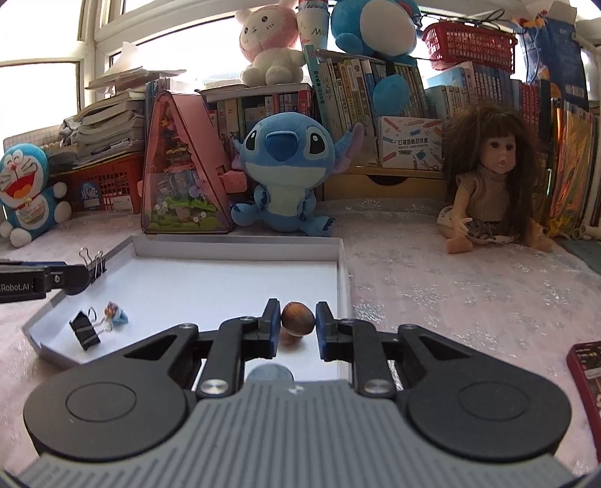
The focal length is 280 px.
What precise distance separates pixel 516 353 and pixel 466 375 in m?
0.21

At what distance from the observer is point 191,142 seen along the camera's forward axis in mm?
395

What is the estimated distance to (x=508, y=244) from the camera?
14.03 inches

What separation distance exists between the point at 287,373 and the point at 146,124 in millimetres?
560

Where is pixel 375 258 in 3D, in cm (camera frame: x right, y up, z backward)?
(10.0, -2.5, -35.0)

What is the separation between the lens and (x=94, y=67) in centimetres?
63.5

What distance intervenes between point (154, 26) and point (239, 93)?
1.597 feet

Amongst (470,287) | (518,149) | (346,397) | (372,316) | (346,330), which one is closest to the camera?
(346,397)

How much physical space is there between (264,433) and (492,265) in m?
0.38

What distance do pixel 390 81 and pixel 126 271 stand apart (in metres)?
0.53

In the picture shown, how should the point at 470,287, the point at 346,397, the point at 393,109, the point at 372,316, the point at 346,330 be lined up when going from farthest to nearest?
the point at 393,109
the point at 470,287
the point at 372,316
the point at 346,330
the point at 346,397

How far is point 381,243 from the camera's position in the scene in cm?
39.0

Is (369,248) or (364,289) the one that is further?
(369,248)

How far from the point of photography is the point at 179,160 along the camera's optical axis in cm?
43.1

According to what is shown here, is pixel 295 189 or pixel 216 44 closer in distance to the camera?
pixel 295 189

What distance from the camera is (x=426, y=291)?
0.28 meters

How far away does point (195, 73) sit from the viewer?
60.9 centimetres

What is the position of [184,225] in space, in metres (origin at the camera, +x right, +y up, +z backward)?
(-0.194, 0.023, -0.457)

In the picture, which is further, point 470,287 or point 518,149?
point 518,149

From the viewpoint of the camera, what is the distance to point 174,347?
0.233ft

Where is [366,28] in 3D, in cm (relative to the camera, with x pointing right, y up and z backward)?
(13.3, 40.8, -41.8)

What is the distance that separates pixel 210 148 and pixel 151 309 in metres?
0.30

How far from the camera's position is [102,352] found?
19.8 cm
